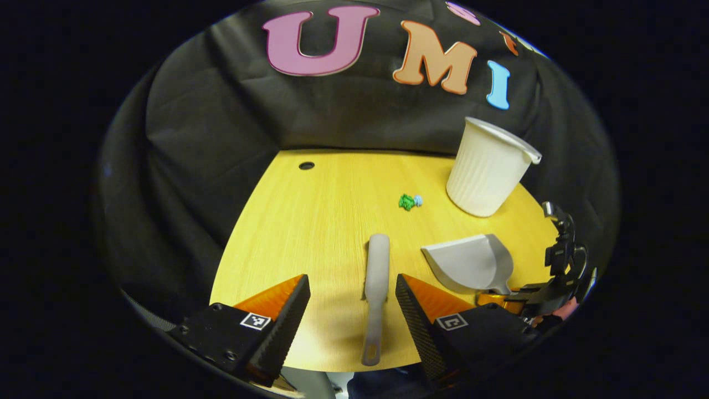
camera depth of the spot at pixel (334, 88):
39.9 centimetres.
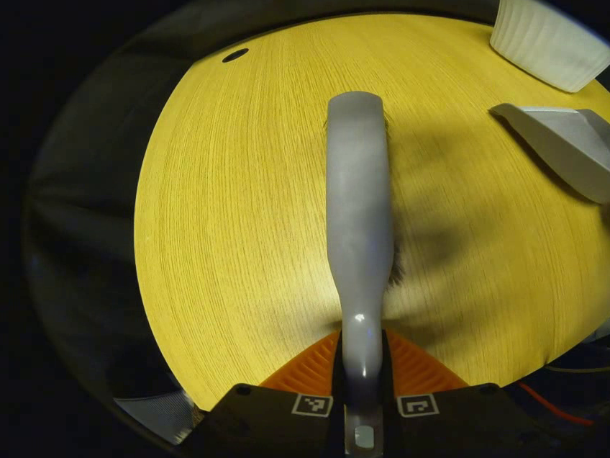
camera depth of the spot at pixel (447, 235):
13.3 centimetres.
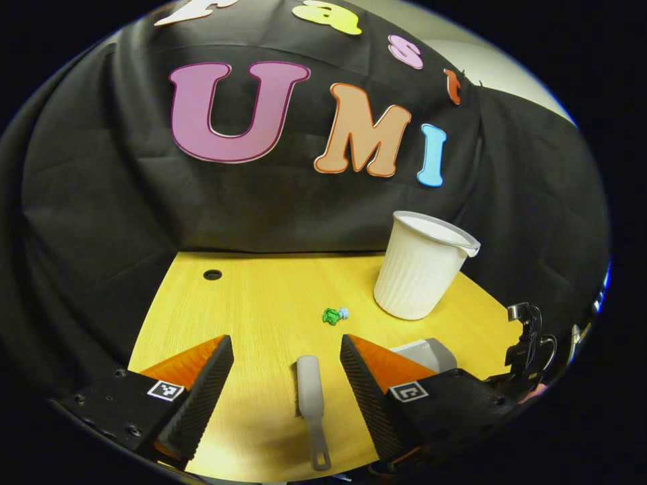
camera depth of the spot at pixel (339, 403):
24.8 centimetres.
